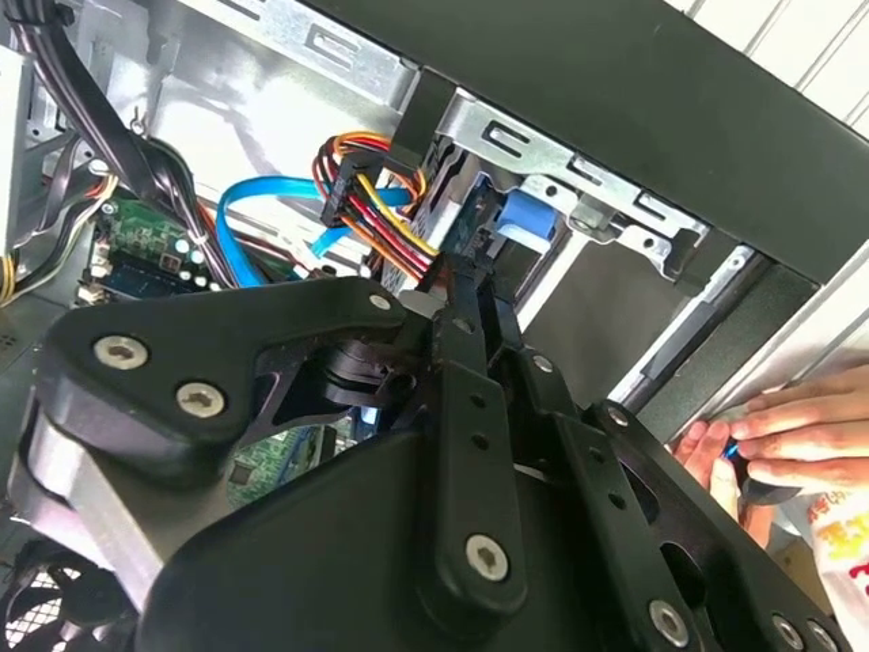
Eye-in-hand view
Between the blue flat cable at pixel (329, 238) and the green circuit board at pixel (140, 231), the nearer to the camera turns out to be the blue flat cable.
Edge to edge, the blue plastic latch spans 16 millimeters.
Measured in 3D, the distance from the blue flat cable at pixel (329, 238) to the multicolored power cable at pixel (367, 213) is 95 millimeters.
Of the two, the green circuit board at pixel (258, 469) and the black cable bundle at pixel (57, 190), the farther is the green circuit board.
